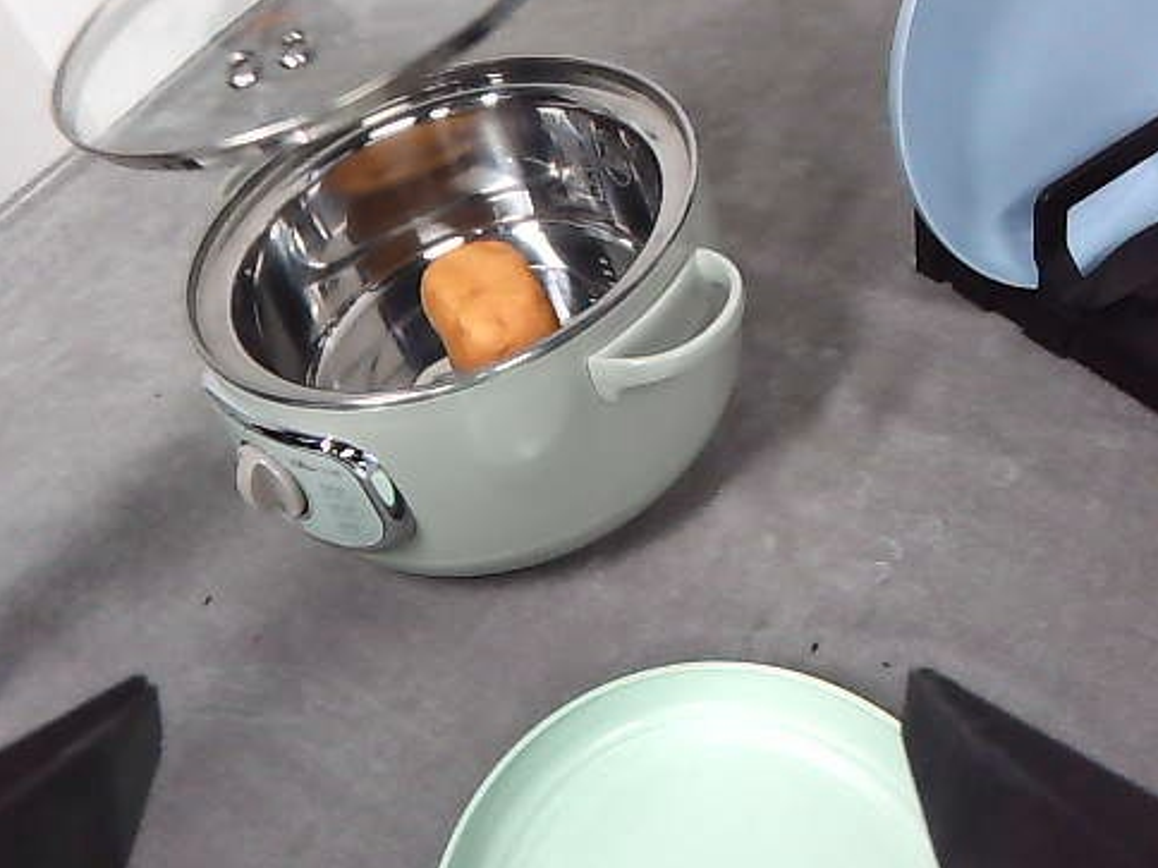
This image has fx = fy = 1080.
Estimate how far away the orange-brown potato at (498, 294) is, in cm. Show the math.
Physical size ≈ 5.3 cm
Endpoints: (433, 327), (534, 277)
Size in the image = sqrt((534 - 433)^2 + (327 - 277)^2) = 113 px
Distance from the camera = focal length * physical size / size in the image = 1080 * 5.3 / 113 = 50.7 cm
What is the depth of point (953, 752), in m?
0.110
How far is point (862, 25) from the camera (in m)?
0.731
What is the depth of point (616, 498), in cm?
46.4
